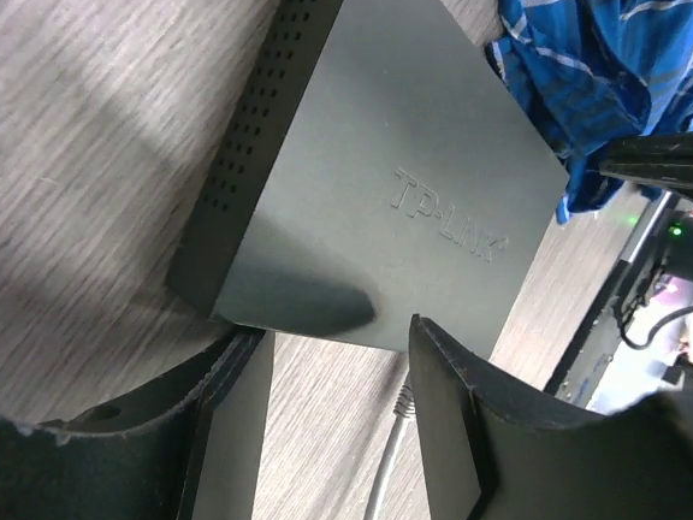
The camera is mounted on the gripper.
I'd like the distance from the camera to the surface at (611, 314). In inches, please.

about 17.8 in

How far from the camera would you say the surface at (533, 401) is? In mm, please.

about 76 mm

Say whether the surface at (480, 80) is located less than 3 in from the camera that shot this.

no

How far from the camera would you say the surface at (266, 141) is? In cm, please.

about 11.4 cm

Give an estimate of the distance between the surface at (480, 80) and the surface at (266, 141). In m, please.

about 0.082 m

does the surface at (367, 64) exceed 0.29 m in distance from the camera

no

